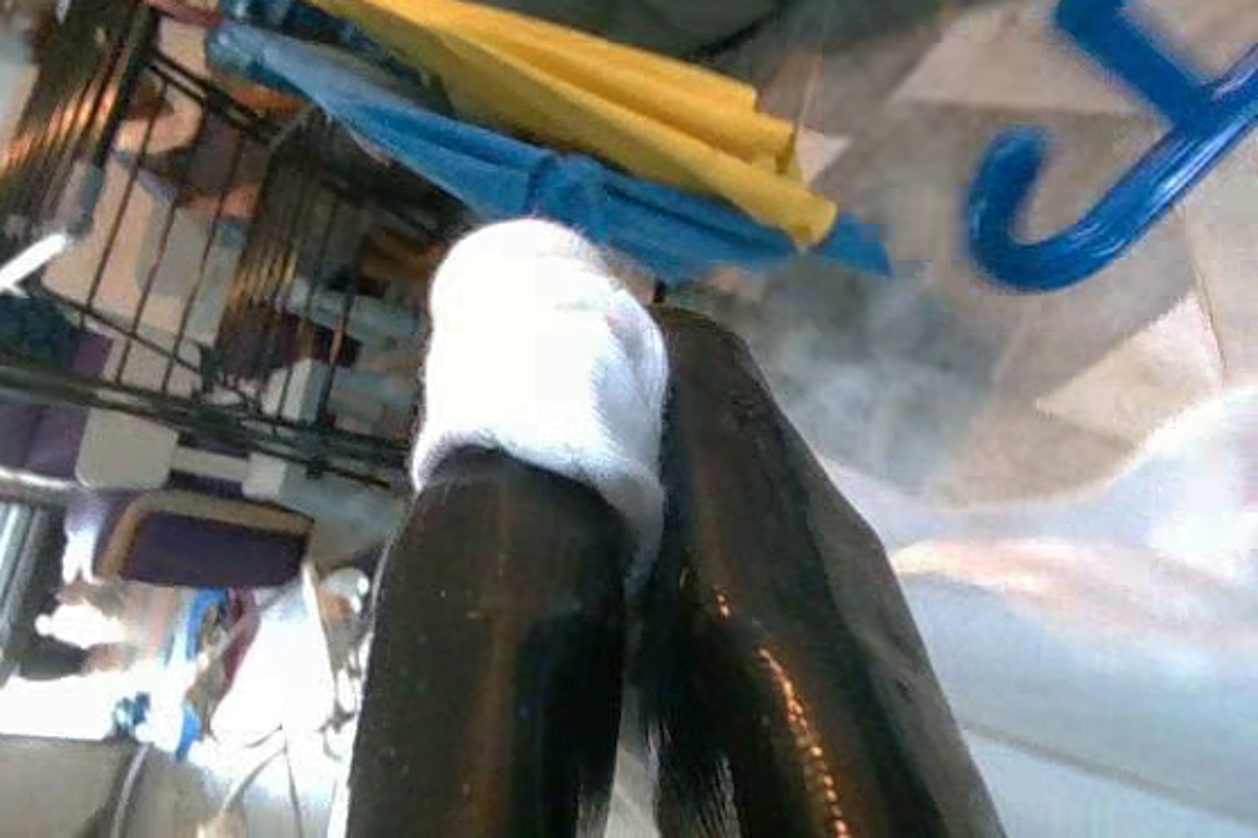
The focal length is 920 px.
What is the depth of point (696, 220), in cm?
83.2
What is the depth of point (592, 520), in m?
0.06
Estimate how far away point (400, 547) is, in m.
0.07
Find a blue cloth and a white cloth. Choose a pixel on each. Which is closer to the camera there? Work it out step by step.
Blue cloth: at (683, 233), depth ~ 82.9 cm
White cloth: at (547, 358), depth ~ 6.5 cm
Depths: 6.5 < 82.9
Closer: white cloth
